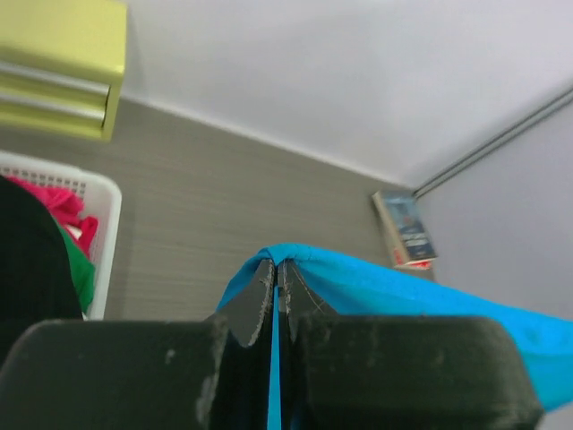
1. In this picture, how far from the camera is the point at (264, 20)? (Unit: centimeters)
Close to 62.8 centimeters.
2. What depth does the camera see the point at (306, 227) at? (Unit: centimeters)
About 82.9 centimeters.
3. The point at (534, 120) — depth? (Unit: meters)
Looks like 0.879 meters.
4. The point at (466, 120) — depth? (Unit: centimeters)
About 89.9 centimeters.
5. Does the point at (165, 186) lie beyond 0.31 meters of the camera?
Yep.
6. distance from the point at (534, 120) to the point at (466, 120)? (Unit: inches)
Approximately 6.4 inches.
